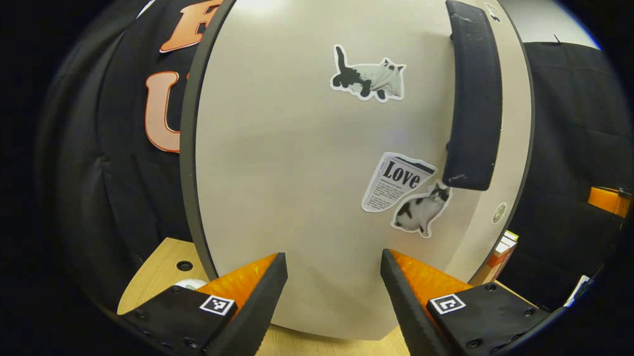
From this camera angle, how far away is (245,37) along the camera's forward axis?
103mm

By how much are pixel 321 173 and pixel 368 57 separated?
9.8 centimetres

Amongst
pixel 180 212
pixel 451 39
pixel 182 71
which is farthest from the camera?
pixel 180 212

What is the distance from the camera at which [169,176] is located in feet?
1.858

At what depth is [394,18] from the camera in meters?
0.096

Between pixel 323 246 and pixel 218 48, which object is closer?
pixel 218 48

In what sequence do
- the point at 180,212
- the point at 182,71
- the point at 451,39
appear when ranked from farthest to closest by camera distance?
1. the point at 180,212
2. the point at 182,71
3. the point at 451,39

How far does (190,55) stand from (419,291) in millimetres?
772

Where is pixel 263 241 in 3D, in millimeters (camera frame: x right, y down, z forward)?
(-45, 62, 159)

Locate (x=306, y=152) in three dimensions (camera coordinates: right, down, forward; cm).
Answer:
(-0.7, -1.9, 13.4)

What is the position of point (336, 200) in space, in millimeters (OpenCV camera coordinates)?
(14, 19, 147)

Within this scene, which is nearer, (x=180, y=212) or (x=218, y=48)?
(x=218, y=48)

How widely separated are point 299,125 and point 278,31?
81 mm

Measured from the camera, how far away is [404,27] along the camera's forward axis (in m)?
0.099

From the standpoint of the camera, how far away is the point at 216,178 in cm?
13.9

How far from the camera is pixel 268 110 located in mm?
123

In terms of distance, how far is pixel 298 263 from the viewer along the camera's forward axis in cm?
16.8

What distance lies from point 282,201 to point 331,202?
0.120ft

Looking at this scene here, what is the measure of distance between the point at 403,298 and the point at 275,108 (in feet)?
0.500

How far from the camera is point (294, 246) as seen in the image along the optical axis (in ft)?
0.527

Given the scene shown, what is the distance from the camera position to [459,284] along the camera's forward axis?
0.078m

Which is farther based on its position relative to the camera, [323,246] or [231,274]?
[323,246]

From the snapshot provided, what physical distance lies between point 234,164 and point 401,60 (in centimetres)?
14.8
